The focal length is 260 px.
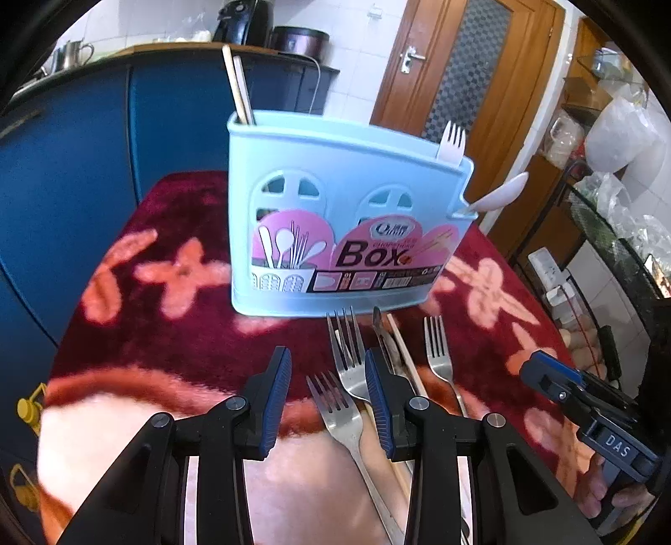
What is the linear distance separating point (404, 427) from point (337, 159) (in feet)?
0.402

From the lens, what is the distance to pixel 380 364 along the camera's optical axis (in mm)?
100

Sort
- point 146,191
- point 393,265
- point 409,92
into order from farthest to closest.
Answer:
point 409,92, point 146,191, point 393,265

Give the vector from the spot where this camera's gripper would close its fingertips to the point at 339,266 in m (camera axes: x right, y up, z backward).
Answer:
(0.007, 0.049, -0.047)

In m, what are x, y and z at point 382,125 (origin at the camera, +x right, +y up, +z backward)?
(0.297, 0.912, -1.239)

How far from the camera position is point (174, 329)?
168 millimetres

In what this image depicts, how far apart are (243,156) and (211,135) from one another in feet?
2.365

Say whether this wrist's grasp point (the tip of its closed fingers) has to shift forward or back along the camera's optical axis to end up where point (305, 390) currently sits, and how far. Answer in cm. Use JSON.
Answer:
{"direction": "forward", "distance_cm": 2.9}

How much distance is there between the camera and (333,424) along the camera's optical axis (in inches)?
5.54

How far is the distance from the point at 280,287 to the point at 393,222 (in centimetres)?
9.0

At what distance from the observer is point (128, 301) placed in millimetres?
172

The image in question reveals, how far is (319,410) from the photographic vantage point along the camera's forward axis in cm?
14.7

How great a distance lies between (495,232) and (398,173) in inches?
57.83

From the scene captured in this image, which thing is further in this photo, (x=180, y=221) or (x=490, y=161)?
(x=490, y=161)

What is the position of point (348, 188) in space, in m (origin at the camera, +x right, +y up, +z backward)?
(0.010, 0.055, -0.136)

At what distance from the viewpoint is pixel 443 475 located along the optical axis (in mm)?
47

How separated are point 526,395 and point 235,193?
0.965 feet

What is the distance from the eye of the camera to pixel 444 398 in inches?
6.77

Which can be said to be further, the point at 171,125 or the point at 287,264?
the point at 171,125

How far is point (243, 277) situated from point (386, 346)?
11.7 cm

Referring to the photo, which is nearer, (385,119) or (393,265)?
(393,265)

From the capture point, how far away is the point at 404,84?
3.393 ft

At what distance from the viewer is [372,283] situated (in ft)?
0.663

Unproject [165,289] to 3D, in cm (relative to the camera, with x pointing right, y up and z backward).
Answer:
(-14.3, -0.3, -19.2)

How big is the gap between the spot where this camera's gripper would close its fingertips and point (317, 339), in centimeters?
6.4

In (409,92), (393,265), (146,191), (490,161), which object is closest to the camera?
(393,265)

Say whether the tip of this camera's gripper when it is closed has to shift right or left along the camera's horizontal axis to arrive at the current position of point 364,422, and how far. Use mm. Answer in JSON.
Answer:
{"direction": "right", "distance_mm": 22}
